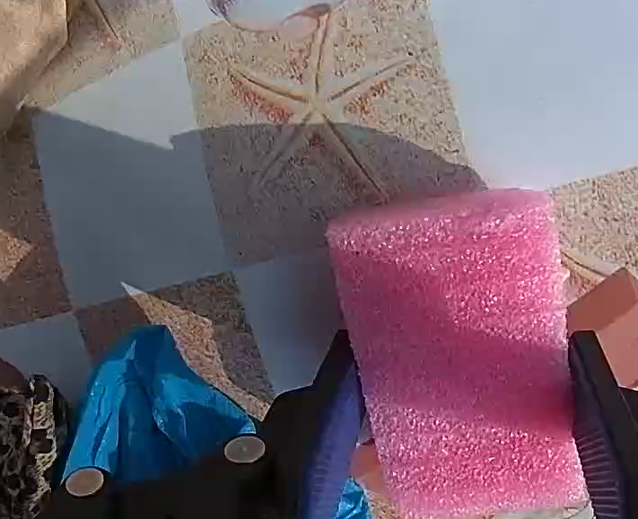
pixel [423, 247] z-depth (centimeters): 11
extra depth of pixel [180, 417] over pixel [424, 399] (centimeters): 2
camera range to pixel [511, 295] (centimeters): 10
